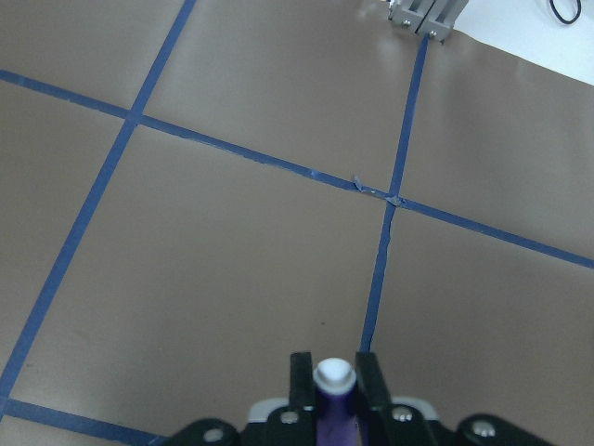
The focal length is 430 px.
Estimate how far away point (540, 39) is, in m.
0.535
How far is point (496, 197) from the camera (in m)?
0.432
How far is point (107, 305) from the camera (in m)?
0.322
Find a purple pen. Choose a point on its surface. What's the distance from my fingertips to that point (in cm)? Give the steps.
Where the fingertips would meet: at (332, 379), depth: about 16.0 cm
Purple pen: at (335, 376), depth: about 13.7 cm
Ahead = object depth - fingertip depth = 13.7 - 16.0 = -2.3 cm
Right of the fingertips: about -0.1 cm
Down from the fingertips: about -0.9 cm
Straight-line distance = sqrt(ahead^2 + right^2 + down^2) = sqrt((-2.3)^2 + (-0.1)^2 + (-0.9)^2) = 2.5 cm
